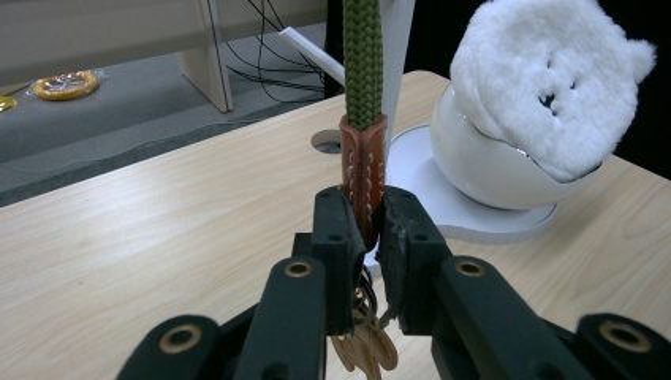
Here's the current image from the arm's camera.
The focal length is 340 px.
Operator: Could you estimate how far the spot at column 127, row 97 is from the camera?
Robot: The spot at column 127, row 97 sits about 1652 millimeters away.
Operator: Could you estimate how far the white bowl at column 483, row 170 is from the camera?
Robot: The white bowl at column 483, row 170 sits about 249 millimeters away.
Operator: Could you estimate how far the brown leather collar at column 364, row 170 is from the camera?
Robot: The brown leather collar at column 364, row 170 sits about 87 millimeters away.
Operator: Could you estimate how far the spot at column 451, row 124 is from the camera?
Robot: The spot at column 451, row 124 sits about 257 millimeters away.
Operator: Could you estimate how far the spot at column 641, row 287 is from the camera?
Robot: The spot at column 641, row 287 sits about 260 millimeters away.
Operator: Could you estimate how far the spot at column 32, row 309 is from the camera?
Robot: The spot at column 32, row 309 sits about 224 millimeters away.
